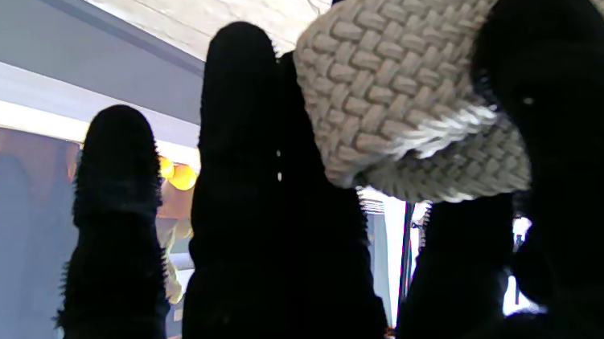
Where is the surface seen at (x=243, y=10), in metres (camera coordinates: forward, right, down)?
(0.394, -0.054, -0.147)

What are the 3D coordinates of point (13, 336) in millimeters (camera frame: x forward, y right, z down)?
(348, -219, 126)

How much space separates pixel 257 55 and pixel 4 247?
339 millimetres

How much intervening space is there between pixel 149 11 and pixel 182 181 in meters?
0.197

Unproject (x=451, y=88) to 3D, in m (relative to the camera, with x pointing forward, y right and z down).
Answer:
(0.082, 0.029, -0.016)

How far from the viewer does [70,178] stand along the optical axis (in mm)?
397

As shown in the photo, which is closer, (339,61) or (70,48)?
(339,61)

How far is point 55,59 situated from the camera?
0.390m

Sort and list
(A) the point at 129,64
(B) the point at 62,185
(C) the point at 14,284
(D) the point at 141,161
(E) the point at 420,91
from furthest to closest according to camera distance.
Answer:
(A) the point at 129,64
(B) the point at 62,185
(C) the point at 14,284
(D) the point at 141,161
(E) the point at 420,91

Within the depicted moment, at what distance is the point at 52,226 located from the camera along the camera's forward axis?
1.245ft

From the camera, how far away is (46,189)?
37.7cm

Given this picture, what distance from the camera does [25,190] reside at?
0.361m

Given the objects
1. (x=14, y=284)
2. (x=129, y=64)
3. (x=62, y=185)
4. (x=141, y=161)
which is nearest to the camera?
(x=141, y=161)

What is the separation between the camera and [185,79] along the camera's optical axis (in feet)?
1.777

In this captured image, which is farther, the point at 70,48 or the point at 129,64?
the point at 129,64

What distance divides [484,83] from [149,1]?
0.387 meters

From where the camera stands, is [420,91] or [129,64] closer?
[420,91]

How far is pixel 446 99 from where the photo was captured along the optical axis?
0.271 feet

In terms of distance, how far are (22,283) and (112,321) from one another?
1.036 ft

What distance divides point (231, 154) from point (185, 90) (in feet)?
1.539

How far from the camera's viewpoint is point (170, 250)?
19.62 inches

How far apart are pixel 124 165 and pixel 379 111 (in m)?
0.063

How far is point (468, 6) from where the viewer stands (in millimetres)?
85
